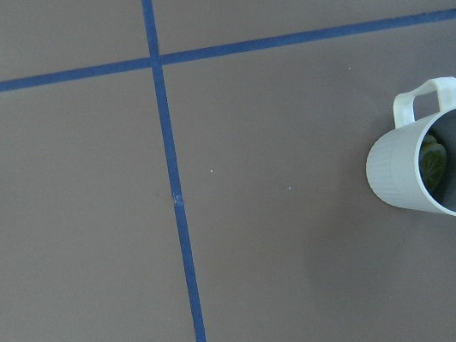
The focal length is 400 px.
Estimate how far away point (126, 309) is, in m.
0.390
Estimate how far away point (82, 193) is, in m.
0.388
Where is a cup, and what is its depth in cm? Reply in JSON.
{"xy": [393, 175], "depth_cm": 33.0}
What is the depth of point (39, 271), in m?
0.389
